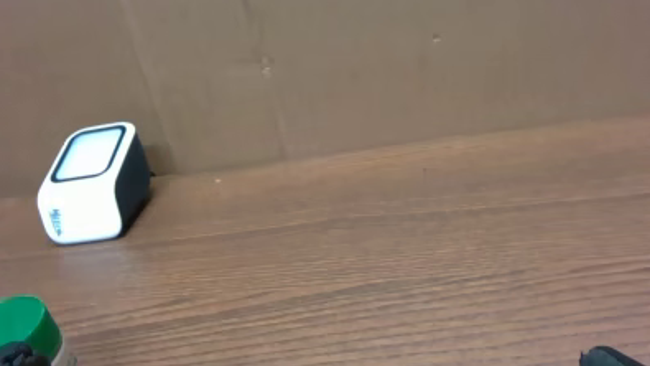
Operator: If pixel size alone were used to judge real size, would that method overestimate or underestimate the white barcode scanner relative to the jar?
(a) overestimate (b) underestimate
Robot: b
Operator: If the jar must end up exactly halfway across the photo, which way does it travel, right or left?
(a) right (b) left
Robot: a
Operator: If this photo were cropped to just its left half, would most of the white barcode scanner survive the crop?
(a) yes (b) no
Robot: a
Operator: To get the jar out of the picture by the longest sideways route, do I slide it left or right?
(a) left (b) right
Robot: b
Operator: Should the camera pan left to bring the white barcode scanner to the centre of the shot?
(a) no (b) yes
Robot: b
